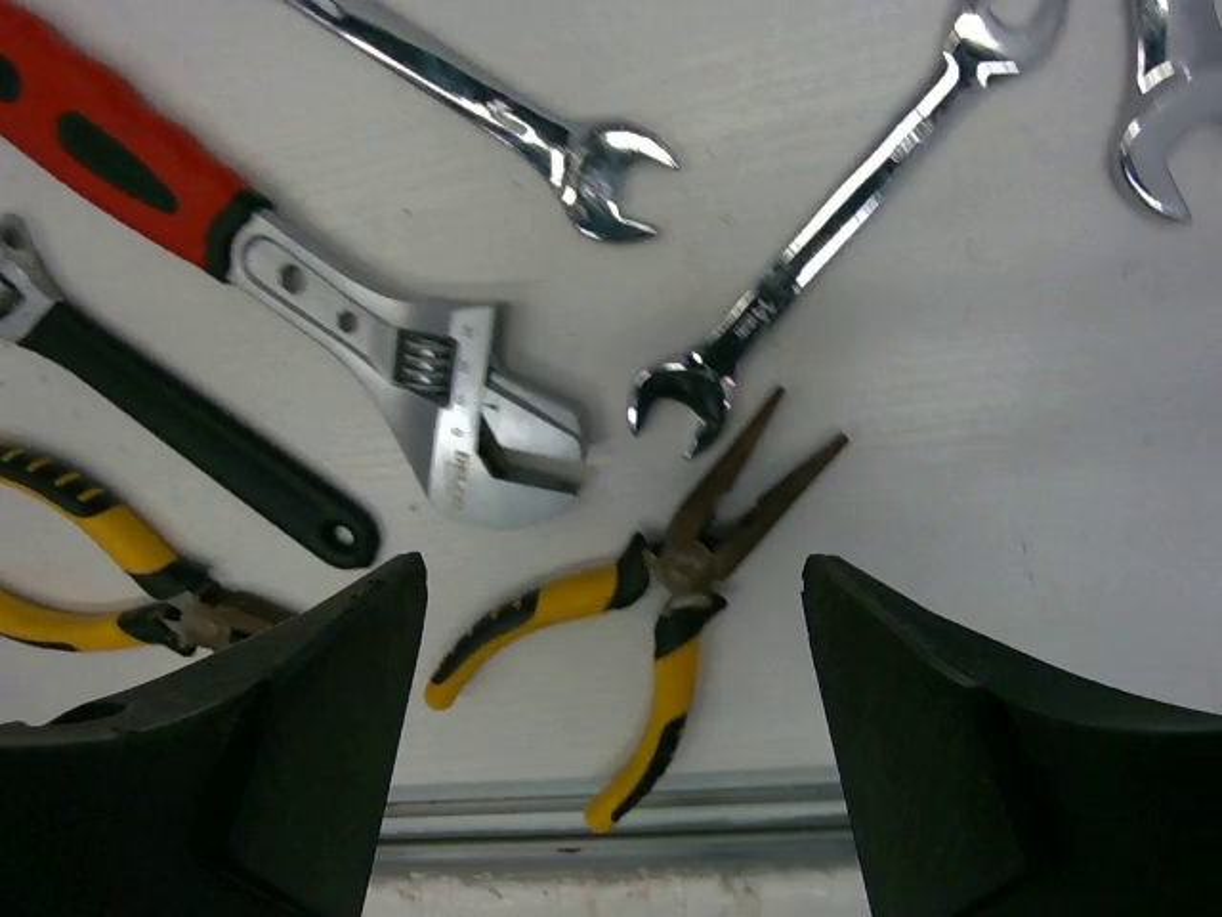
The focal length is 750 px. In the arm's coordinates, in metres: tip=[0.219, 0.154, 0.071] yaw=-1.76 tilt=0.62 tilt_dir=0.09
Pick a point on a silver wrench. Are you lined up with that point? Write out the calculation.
Silver wrench: at (986, 48)
Spot straight below the gripper: (663, 476)
Gap right in the image: about 0.077 m
Gap up in the image: about 0.112 m
Image right, in the arm's axes = (cos(yaw), sin(yaw)) = (cos(-1.76), sin(-1.76)) = (-0.188, -0.982)
Image up, in the arm's axes = (-sin(yaw), cos(yaw)) = (0.982, -0.188)
Move = gap right * image right + gap up * image up = 0.077 * (-0.188, -0.982) + 0.112 * (0.982, -0.188) = (0.096, -0.097) m
Target = tip + move = (0.219, 0.154) + (0.096, -0.097) = (0.315, 0.057) m
Length of the move = sqrt(0.096^2 + (-0.097)^2) = 0.136 m
Lined up (within 0.02 m)? 0.136 >= 0.02, so no
